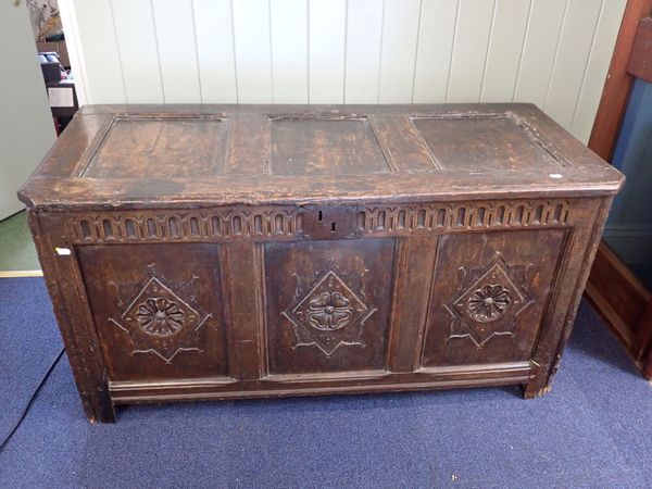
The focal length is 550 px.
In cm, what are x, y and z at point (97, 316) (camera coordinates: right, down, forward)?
(-61, 19, 146)

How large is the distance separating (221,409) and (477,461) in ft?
2.57

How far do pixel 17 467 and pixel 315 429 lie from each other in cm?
83

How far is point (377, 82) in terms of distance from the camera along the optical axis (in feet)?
6.15

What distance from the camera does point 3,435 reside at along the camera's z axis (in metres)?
1.60

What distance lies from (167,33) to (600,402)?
182 centimetres

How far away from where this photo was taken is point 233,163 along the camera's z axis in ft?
4.68

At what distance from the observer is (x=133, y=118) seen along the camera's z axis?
1.70m

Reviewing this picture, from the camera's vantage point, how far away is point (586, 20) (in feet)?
6.01

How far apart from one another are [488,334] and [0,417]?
1493 millimetres

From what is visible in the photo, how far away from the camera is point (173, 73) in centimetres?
180

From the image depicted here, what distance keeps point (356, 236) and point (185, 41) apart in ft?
2.98

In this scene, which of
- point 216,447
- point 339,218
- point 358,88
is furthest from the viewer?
point 358,88

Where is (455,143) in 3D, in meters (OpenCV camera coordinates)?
(0.38, -0.29, 1.58)

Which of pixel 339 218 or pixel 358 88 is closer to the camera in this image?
pixel 339 218

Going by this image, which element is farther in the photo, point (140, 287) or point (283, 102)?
point (283, 102)

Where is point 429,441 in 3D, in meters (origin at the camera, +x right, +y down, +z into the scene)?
(0.31, 0.58, 1.61)

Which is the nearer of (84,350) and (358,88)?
(84,350)

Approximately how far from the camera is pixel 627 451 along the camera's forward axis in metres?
1.59

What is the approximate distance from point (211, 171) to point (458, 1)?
101 cm

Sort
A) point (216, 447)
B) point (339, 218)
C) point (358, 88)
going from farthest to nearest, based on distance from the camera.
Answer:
point (358, 88) → point (216, 447) → point (339, 218)

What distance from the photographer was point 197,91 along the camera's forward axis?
6.04 feet

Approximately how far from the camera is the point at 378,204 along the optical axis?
4.34 ft
